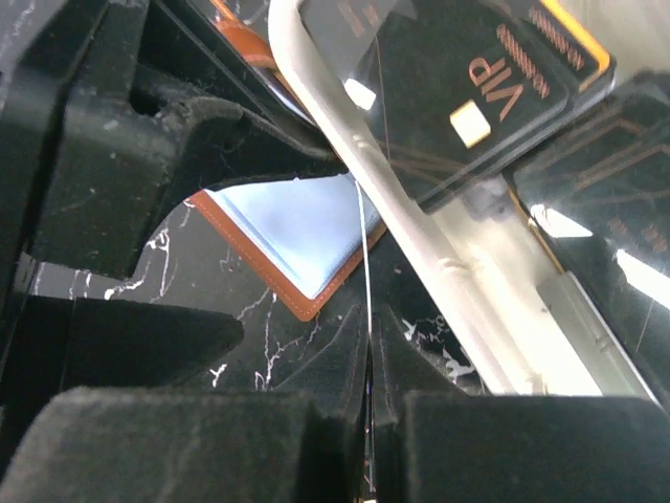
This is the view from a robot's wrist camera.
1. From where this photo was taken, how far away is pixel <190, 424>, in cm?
3 cm
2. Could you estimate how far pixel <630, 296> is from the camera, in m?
0.12 m
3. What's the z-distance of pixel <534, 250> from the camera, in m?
0.19 m
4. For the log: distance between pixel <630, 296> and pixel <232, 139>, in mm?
126 mm
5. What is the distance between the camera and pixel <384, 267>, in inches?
9 in
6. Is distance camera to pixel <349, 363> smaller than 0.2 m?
yes
